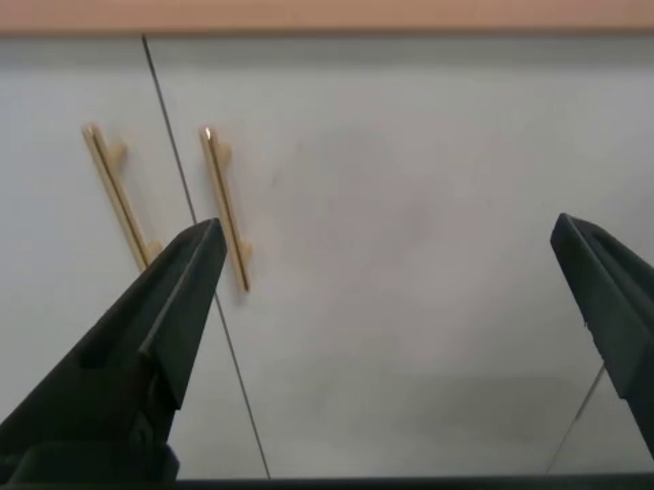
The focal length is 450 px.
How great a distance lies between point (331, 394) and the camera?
52.5cm

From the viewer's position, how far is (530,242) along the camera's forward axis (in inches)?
14.16

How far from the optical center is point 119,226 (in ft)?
1.225

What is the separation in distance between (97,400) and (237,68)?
25.1 centimetres

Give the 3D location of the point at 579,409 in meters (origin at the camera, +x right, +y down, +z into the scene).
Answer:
(0.320, 0.208, 0.527)

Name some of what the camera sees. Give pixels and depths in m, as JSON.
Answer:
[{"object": "brass door handles", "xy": [224, 202], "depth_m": 0.336}]

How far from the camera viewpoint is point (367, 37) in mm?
265

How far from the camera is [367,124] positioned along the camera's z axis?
30.1cm

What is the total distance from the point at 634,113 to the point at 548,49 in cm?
8.2

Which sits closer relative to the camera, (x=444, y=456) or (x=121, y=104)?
(x=121, y=104)

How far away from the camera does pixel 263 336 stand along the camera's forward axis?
0.458 meters

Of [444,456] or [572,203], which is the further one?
[444,456]

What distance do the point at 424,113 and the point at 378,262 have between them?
0.138 m

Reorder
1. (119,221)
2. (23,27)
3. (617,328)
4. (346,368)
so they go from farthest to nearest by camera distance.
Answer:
(346,368)
(119,221)
(23,27)
(617,328)

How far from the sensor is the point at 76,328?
46.2 centimetres

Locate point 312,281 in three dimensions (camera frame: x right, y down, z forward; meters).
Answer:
(-0.012, 0.033, 0.402)

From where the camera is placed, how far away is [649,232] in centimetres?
34.5

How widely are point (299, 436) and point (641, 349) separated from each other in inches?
22.64
